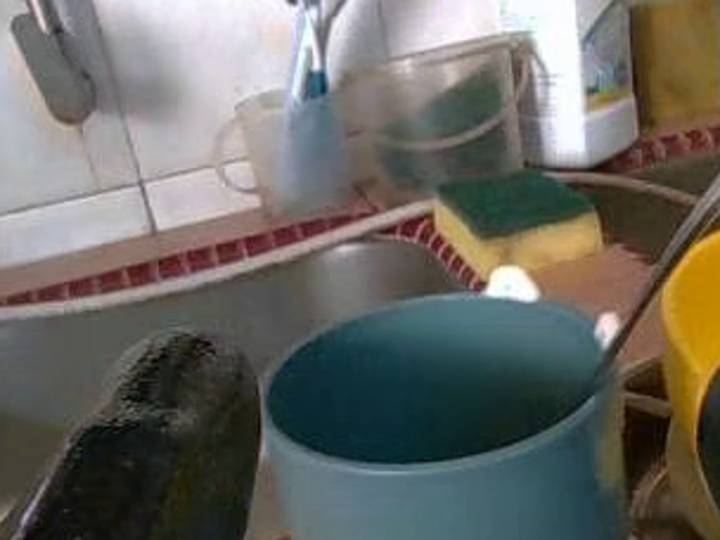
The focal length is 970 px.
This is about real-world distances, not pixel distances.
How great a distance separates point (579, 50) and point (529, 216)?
17.0 centimetres

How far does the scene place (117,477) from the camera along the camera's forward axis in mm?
72

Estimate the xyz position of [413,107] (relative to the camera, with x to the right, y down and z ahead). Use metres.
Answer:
(0.033, -0.100, 0.590)

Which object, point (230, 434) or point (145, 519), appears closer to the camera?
point (145, 519)

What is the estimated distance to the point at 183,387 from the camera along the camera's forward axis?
89mm

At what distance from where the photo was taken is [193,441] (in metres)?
0.08

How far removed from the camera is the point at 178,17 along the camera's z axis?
2.136ft

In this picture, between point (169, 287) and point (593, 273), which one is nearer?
point (593, 273)

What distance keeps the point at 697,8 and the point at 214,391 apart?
2.287 feet

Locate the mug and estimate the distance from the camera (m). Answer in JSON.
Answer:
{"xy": [451, 512], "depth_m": 0.184}

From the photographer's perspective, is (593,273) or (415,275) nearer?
(593,273)

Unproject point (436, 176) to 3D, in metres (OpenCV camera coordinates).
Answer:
(0.048, -0.058, 0.593)

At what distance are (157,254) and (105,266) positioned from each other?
1.37 inches

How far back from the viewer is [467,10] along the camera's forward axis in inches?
27.39

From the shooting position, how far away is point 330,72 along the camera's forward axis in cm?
68.6

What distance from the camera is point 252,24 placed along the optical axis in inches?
26.14

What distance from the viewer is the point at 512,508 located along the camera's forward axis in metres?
0.19

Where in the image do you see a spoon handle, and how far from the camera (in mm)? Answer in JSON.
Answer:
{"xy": [688, 235], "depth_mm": 187}

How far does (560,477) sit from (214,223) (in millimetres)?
518
